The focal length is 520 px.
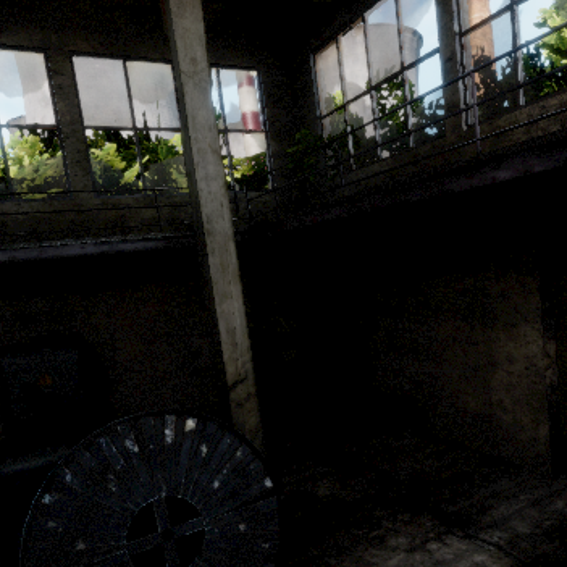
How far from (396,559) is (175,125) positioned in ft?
273

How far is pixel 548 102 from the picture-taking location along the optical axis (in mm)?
6239

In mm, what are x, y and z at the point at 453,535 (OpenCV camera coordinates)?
(1998, 2958, 5632)

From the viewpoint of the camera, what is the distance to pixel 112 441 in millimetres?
4401

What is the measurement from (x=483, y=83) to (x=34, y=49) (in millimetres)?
8740

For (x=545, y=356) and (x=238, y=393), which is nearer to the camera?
(x=545, y=356)

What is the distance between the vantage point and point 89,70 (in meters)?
75.4

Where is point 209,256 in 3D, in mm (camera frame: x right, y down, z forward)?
(-1070, -378, 8070)

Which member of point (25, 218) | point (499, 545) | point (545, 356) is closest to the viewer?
point (499, 545)

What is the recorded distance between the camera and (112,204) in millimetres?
10430

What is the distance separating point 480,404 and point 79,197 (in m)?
8.02

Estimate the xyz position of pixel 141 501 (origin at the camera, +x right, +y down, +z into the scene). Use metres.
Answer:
(-1.15, 1.82, 4.30)

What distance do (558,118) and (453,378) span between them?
422 cm

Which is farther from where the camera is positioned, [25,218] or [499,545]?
[25,218]

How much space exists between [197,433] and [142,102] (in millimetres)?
80068

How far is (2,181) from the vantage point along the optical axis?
15.0 metres

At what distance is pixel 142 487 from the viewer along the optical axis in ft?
14.3

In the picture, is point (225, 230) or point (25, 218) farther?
point (25, 218)

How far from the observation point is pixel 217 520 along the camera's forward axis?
4.43m

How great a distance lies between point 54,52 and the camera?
33.2 ft

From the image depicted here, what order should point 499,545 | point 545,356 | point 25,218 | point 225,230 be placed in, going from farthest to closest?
point 25,218, point 225,230, point 545,356, point 499,545

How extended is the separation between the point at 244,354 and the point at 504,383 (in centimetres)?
402

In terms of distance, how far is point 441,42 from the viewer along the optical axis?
776 cm
